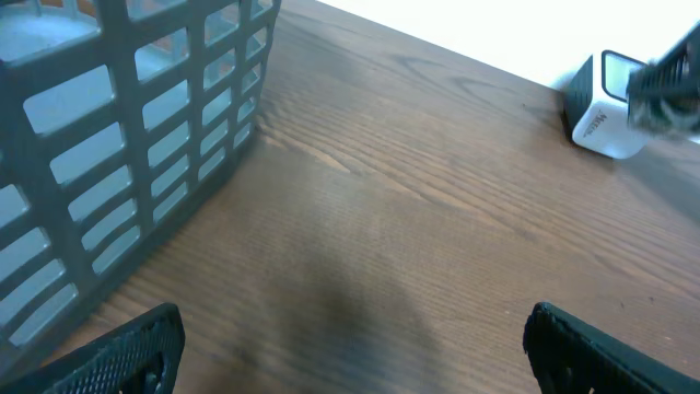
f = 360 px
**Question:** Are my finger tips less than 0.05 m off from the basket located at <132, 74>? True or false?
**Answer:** False.

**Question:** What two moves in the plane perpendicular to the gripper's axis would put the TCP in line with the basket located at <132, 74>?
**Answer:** 0.074 m left and 0.057 m up.

